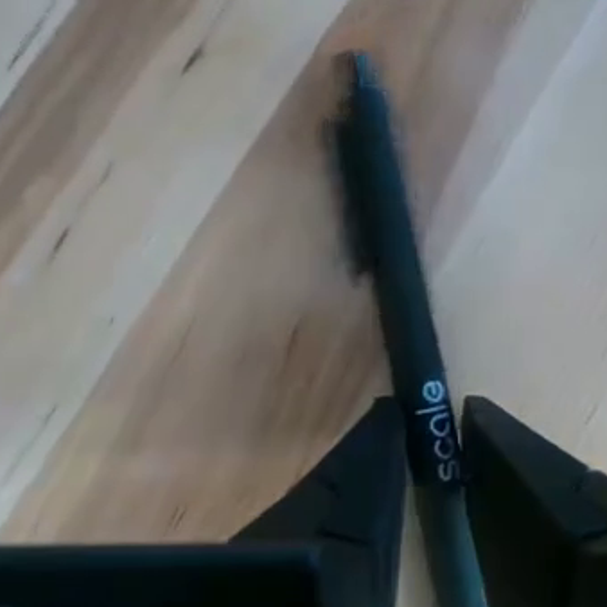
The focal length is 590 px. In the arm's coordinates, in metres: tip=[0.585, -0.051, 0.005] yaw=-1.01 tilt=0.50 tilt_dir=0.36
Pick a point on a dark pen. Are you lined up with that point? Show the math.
Dark pen: at (381, 232)
Going straight down, the gripper lands at: (440, 422)
Offset right in the image ~ -0.012 m
Offset up in the image ~ 0.035 m
Image right, in the arm's axes = (cos(yaw), sin(yaw)) = (cos(-1.01), sin(-1.01)) = (0.532, -0.847)
Image up, in the arm's axes = (-sin(yaw), cos(yaw)) = (0.847, 0.532)
Move = offset right * image right + offset up * image up = -0.012 * (0.532, -0.847) + 0.035 * (0.847, 0.532) = (0.023, 0.029) m
Goal = tip + move = (0.585, -0.051) + (0.023, 0.029) = (0.608, -0.022) m
Distance to move = sqrt(0.023**2 + 0.029**2) = 0.037 m
Lined up (within 0.02 m)? 0.037 >= 0.02, so no
